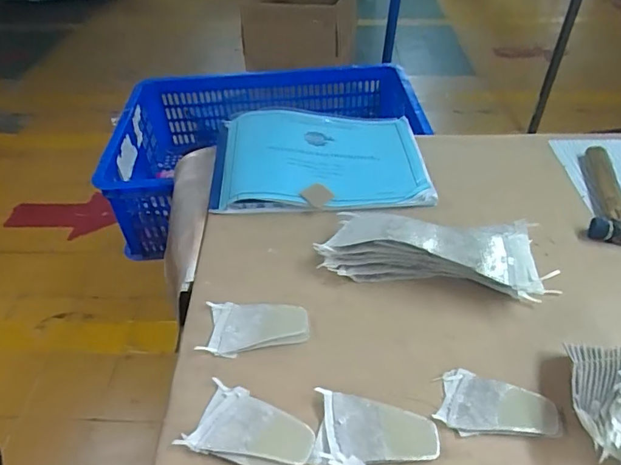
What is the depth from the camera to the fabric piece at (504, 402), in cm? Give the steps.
Opposite edges: (443, 395), (561, 433)
Real span across the line of sight ≈ 10.8 cm
Span in pixels = √((561 − 443)² + (433 − 395)²) = 124 px
Focal length ≈ 470 px
Distance = focal length × real span ÷ span in pixels = 470 × 10.8 ÷ 124 = 40.9 cm
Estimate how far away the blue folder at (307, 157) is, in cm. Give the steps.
Opposite edges: (213, 170), (425, 163)
Real span across the line of sight ≈ 30.1 cm
Span in pixels = √((425 − 213)² + (170 − 163)²) = 212 px
Distance = focal length × real span ÷ span in pixels = 470 × 30.1 ÷ 212 = 66.7 cm
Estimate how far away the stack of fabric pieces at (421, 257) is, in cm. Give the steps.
Opposite edges: (313, 244), (560, 273)
Real span across the line of sight ≈ 26.9 cm
Span in pixels = √((560 − 313)² + (273 − 244)²) = 249 px
Distance = focal length × real span ÷ span in pixels = 470 × 26.9 ÷ 249 = 50.8 cm
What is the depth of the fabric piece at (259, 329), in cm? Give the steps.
Opposite edges: (212, 330), (310, 333)
Real span across the line of sight ≈ 9.9 cm
Span in pixels = √((310 − 212)² + (333 − 330)²) = 98 px
Distance = focal length × real span ÷ span in pixels = 470 × 9.9 ÷ 98 = 47.5 cm
